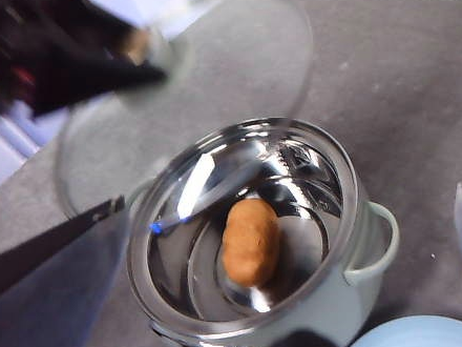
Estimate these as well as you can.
**Question:** Rotate this picture by 180°. Which side is the steamer near (356,261) on relative to the orange-brown potato near (251,239), left or right? Answer in JSON.
**Answer:** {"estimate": "left"}

**Question:** If a right-to-left scan line sweeps across the photo, does it pass the gripper before or after the orange-brown potato near (251,239)? Answer in JSON.
**Answer:** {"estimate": "before"}

